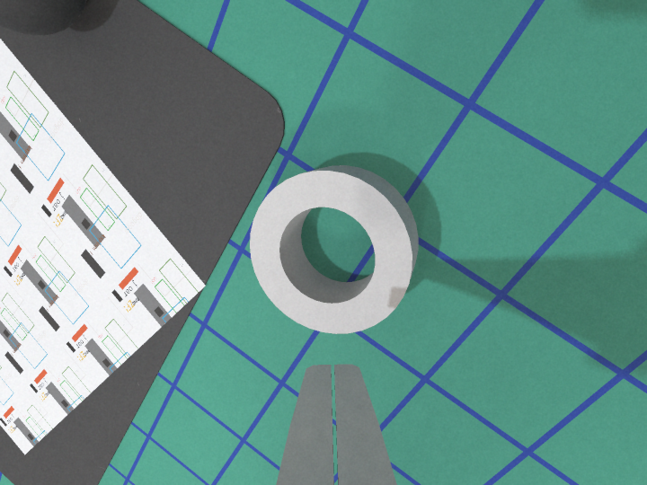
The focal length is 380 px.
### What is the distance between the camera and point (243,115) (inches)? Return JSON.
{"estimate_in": 5.3}

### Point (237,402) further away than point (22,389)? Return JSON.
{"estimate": false}

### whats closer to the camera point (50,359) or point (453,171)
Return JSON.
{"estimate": "point (453,171)"}

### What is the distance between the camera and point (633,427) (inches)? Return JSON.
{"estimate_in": 4.8}

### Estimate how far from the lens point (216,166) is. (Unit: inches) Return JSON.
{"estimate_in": 5.7}

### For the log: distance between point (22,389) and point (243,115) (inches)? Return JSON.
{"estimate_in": 8.9}

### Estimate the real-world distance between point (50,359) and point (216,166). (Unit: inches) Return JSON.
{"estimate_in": 6.4}

